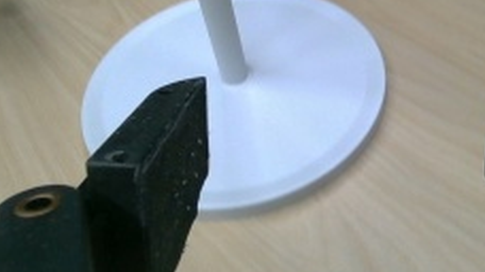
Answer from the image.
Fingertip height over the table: 152mm
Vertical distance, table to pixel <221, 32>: 57mm
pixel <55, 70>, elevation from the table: 0mm
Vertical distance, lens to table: 239mm
